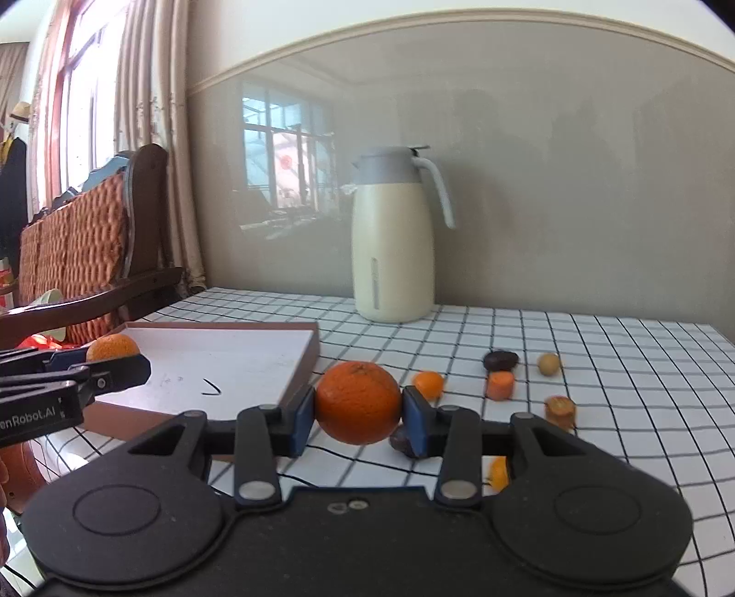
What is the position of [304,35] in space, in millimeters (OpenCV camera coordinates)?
(-120, -609, 566)

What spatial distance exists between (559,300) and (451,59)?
0.480m

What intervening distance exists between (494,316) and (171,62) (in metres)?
1.002

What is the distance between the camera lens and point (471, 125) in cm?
51.1

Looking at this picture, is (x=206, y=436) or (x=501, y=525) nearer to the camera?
(x=501, y=525)

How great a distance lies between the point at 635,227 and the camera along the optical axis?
1.449 ft

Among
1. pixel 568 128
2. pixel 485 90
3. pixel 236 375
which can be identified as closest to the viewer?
pixel 236 375

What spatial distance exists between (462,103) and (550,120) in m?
0.158

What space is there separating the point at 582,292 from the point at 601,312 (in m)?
0.056

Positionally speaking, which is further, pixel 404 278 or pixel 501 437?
pixel 404 278

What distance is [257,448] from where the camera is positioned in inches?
2.82

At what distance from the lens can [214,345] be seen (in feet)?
1.500

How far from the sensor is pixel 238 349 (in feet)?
1.494

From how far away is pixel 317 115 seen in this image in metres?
0.613

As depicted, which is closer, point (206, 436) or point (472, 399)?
point (206, 436)

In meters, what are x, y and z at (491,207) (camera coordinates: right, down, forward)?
(0.229, -0.182, 0.546)

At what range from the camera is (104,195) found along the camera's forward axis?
2.337 ft

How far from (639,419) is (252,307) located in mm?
645

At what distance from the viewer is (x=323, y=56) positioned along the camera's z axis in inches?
22.09

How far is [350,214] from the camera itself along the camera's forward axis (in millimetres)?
657

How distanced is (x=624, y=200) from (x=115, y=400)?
2.713 feet

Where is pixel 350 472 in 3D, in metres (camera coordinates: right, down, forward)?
(-0.007, 0.126, 0.249)

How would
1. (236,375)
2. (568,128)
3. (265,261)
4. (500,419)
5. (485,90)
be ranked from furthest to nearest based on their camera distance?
(265,261)
(485,90)
(568,128)
(236,375)
(500,419)
